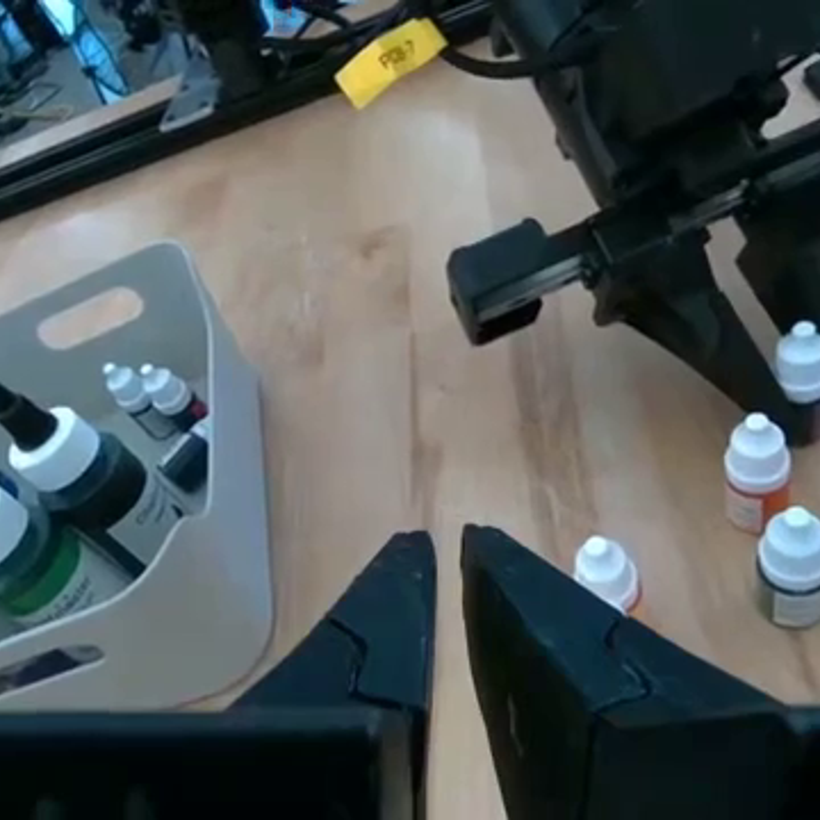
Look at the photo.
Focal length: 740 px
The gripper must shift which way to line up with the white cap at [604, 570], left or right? Right
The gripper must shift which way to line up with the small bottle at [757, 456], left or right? Right
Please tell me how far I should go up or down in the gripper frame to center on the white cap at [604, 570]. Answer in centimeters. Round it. Down 6 centimeters
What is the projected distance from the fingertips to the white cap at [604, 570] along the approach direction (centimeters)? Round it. 8 centimeters
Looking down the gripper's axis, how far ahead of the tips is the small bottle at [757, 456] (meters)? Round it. 0.10 meters
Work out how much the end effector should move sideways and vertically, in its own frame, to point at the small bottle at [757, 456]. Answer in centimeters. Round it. Right 10 centimeters, down 3 centimeters
